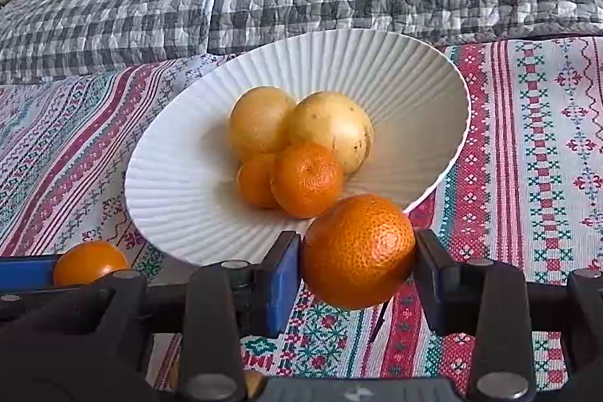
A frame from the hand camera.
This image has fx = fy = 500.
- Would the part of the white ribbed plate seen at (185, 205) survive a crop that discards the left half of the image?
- No
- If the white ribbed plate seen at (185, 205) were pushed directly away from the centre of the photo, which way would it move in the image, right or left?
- Left
